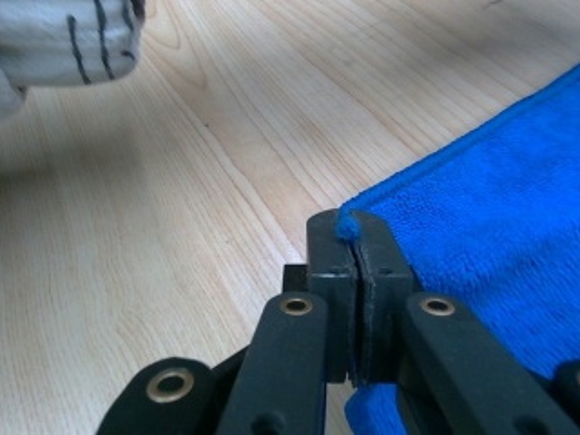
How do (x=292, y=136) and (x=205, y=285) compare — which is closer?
(x=205, y=285)

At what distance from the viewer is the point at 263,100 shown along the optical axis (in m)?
0.195

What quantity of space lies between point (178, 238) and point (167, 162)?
0.041 m

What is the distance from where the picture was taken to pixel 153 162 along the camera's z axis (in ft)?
0.589

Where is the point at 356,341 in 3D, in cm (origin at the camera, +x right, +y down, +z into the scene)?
(1.4, 2.6, 8.3)

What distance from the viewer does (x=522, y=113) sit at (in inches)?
6.60

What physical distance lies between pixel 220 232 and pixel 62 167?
86mm

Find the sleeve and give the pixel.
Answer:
[24,40]

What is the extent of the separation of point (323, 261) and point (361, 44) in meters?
0.170

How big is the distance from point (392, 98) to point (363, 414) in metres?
0.144

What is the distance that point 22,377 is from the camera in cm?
13.3

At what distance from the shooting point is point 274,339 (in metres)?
0.062

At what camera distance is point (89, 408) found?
125 mm

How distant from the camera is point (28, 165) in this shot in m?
0.186

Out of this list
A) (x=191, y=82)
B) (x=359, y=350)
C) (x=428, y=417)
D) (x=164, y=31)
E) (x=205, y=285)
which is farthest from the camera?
(x=164, y=31)

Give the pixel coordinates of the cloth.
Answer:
(562,218)

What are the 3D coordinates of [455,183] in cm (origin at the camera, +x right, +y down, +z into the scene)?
(6.4, -1.3, 14.8)

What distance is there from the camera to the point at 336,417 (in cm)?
9.5

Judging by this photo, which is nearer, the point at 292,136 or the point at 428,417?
the point at 428,417
